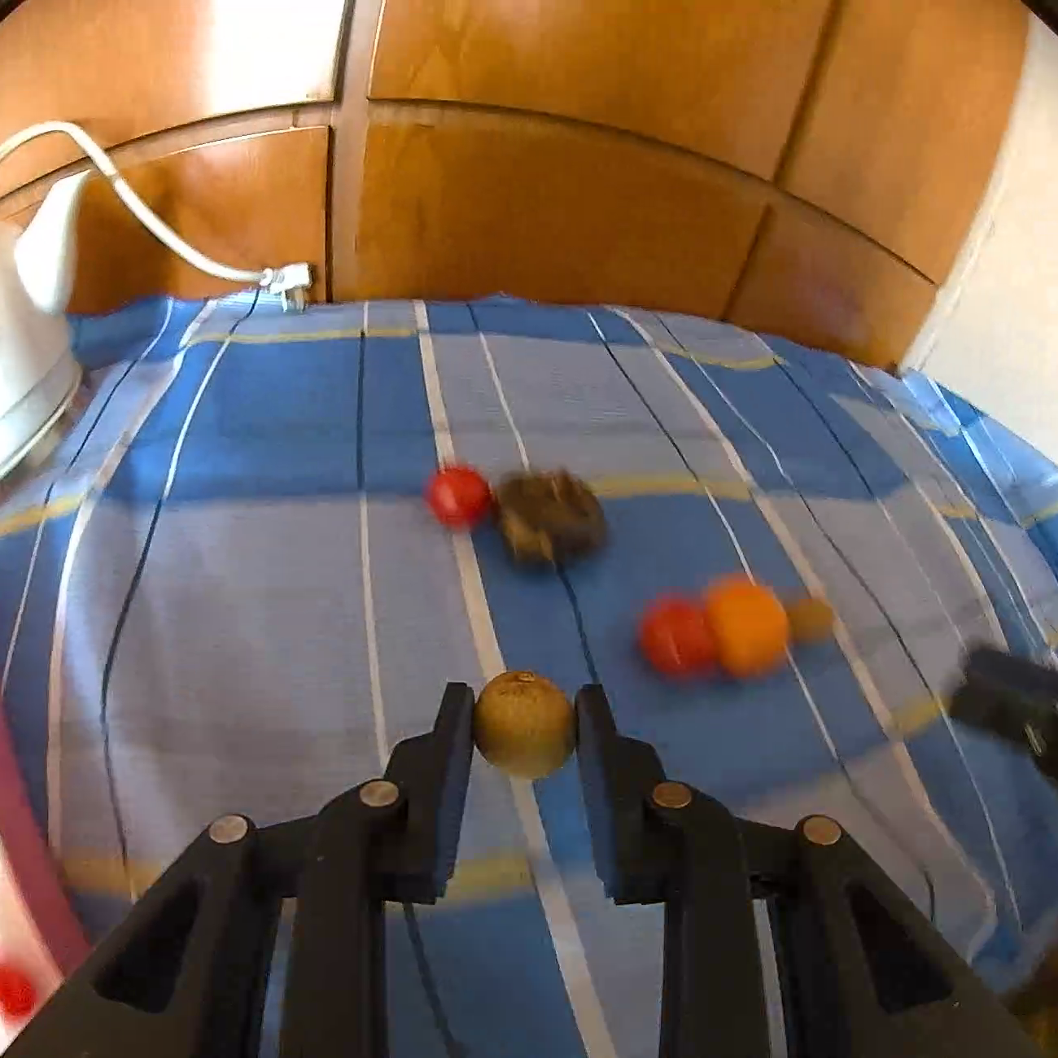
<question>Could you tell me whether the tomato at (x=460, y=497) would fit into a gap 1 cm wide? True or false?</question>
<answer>false</answer>
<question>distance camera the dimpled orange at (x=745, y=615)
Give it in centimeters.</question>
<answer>17.5</answer>
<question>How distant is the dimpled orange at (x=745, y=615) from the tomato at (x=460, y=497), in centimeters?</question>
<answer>11.9</answer>
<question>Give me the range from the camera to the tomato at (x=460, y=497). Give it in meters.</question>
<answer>0.193</answer>
